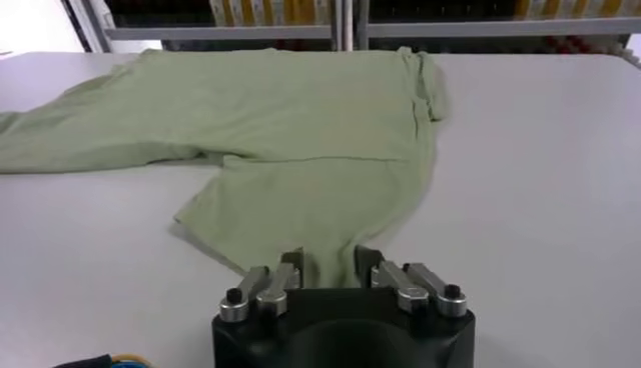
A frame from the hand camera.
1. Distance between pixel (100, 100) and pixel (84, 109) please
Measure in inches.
1.2 inches
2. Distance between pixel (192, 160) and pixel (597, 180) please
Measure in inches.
15.0 inches
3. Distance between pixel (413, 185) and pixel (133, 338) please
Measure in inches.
9.4 inches
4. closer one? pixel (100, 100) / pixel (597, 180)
pixel (597, 180)
